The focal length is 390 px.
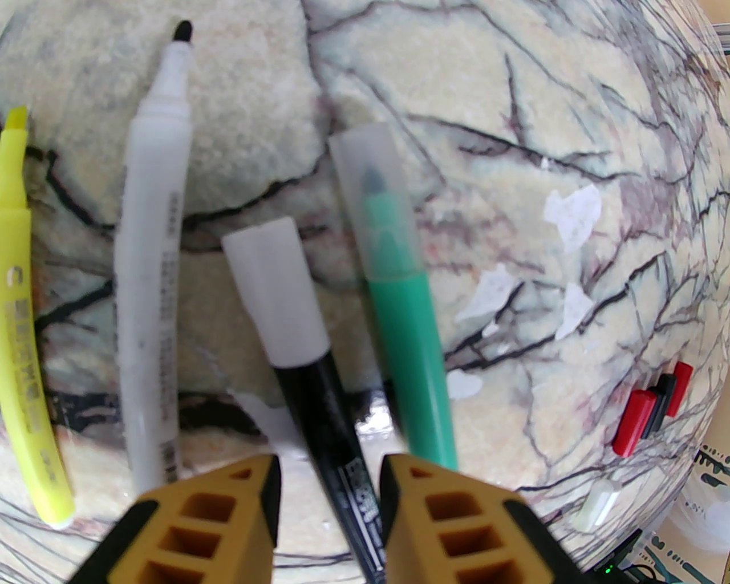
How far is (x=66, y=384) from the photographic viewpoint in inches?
3.18

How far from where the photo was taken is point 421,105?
0.305 feet

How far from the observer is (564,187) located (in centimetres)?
11.1

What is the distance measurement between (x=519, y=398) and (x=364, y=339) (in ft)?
0.227

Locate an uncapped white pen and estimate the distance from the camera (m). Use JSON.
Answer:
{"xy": [151, 295], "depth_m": 0.072}

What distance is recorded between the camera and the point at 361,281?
9.7 cm

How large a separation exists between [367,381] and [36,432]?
0.095 meters

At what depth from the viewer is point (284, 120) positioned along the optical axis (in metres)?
0.085

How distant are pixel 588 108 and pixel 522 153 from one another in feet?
0.159

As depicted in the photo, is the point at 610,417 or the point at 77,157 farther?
the point at 610,417

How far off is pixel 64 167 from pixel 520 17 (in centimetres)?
15.0

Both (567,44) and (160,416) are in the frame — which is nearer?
(160,416)

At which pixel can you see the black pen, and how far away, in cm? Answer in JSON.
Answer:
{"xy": [336, 434], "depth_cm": 8.7}

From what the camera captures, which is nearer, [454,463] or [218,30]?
[218,30]

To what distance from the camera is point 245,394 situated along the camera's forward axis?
9.4 centimetres

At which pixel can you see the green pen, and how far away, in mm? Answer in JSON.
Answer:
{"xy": [407, 353], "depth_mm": 91}

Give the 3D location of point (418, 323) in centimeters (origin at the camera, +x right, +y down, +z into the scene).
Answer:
(2.0, 1.0, 8.9)

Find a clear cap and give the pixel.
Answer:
(370,193)

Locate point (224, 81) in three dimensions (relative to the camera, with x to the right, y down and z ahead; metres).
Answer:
(-0.026, -0.048, 0.079)

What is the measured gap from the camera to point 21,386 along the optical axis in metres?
0.066

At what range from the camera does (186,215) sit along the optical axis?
83 mm
